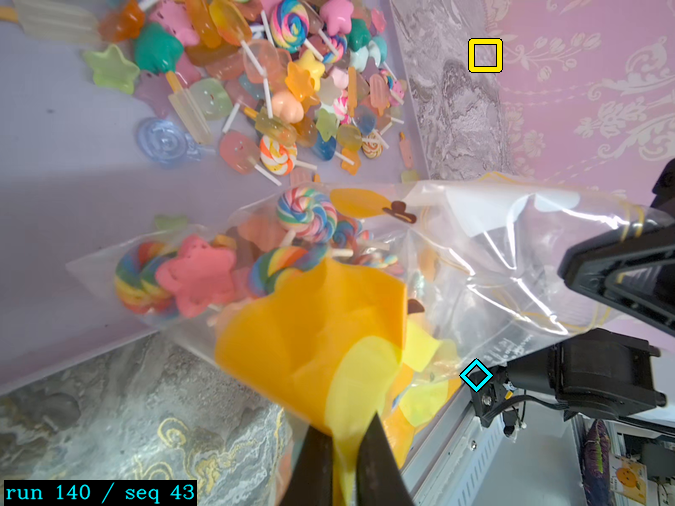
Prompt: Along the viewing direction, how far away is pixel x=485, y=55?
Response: 51.0 centimetres

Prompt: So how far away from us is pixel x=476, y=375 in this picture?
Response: 34.7 centimetres

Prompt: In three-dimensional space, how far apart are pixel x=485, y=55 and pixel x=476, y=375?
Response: 52.0 centimetres

